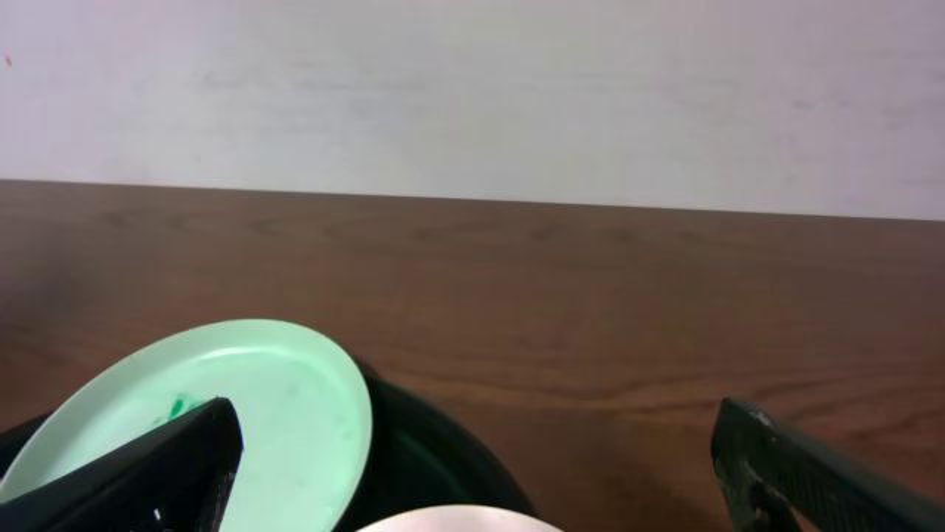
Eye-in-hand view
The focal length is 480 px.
Operator: If a crop mistakenly cut the part of the back plate at (266,407) out of the photo, which half was kept, right or left?
Robot: right
Operator: Turning the picture 90 degrees clockwise into portrait, which half would hold the back plate at (266,407), the top or bottom?
Robot: top
